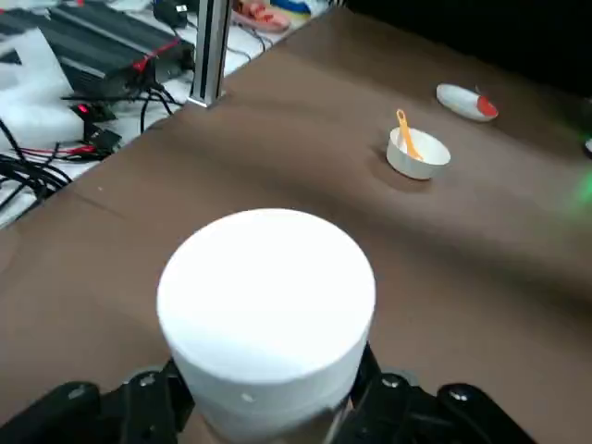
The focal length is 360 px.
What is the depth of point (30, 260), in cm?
36.0
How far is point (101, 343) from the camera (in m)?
0.321
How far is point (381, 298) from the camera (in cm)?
44.1
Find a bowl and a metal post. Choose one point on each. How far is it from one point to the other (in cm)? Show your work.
Bowl: pixel (432, 150), depth ≈ 69.7 cm
Metal post: pixel (215, 18), depth ≈ 56.8 cm
Difference in the image plane ≈ 43.5 cm
Depth difference = 69.7 - 56.8 = 12.9 cm
Total distance = sqrt(difference in the image plane^2 + depth difference^2) = sqrt(43.5^2 + 12.9^2) = 45.4 cm
